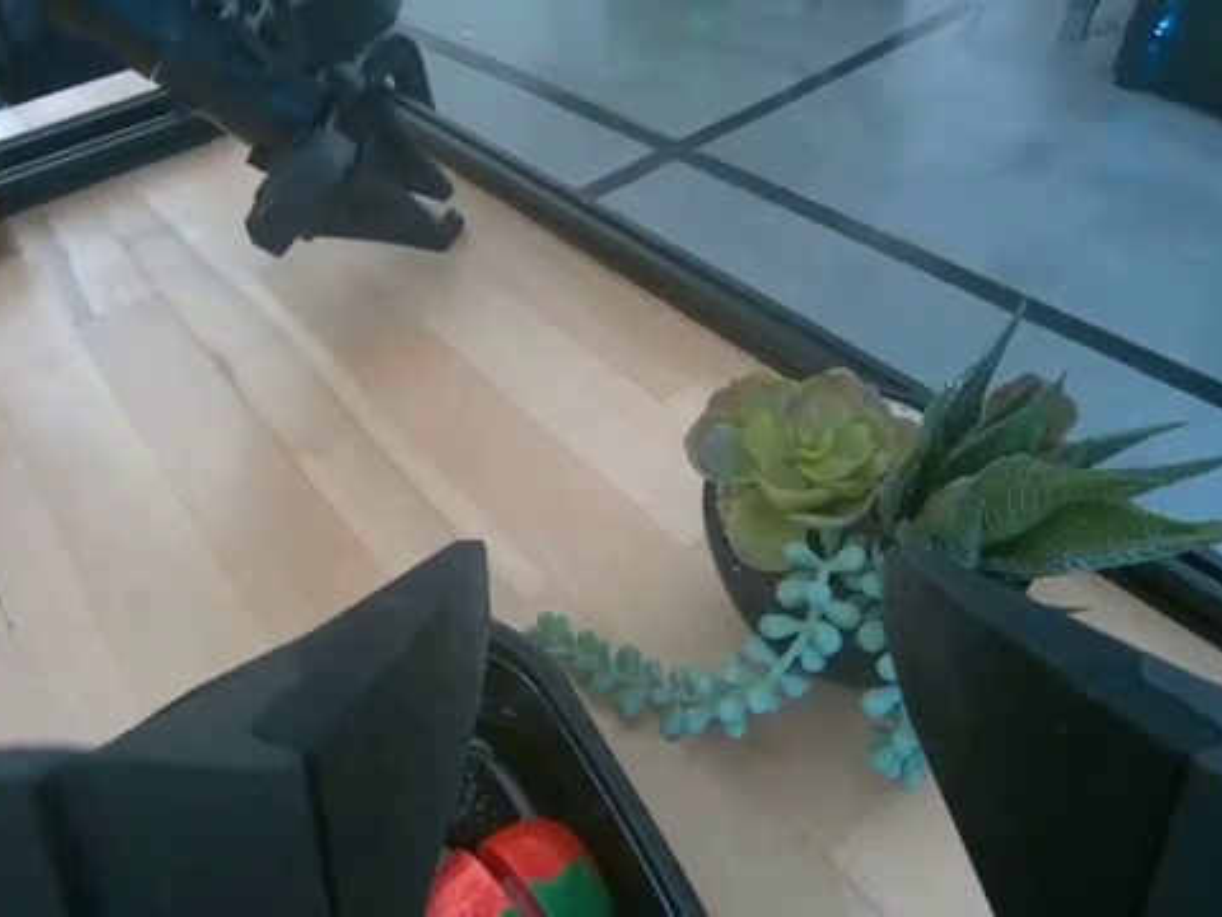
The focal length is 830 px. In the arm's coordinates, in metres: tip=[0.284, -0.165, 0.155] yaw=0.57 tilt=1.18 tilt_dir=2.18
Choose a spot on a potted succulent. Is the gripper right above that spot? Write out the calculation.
Potted succulent: at (841, 475)
Going straight down, the gripper lands: below the image
Error right in the image ≈ 0.046 m
Error up in the image ≈ 0.103 m
Image right, in the arm's axes = (cos(yaw), sin(yaw)) = (cos(0.57), sin(0.57)) = (0.842, 0.540)
Image up, in the arm's axes = (-sin(yaw), cos(yaw)) = (-0.540, 0.842)
Move = error right × image right + error up × image up = 0.046 × (0.842, 0.540) + 0.103 × (-0.540, 0.842) = (-0.017, 0.112) m
Target = tip + move = (0.284, -0.165) + (-0.017, 0.112) = (0.267, -0.053) m
Distance to move = √((-0.017)² + 0.112²) = 0.113 m
Lined up (within 0.02 m)? 0.113 ≥ 0.02, so no
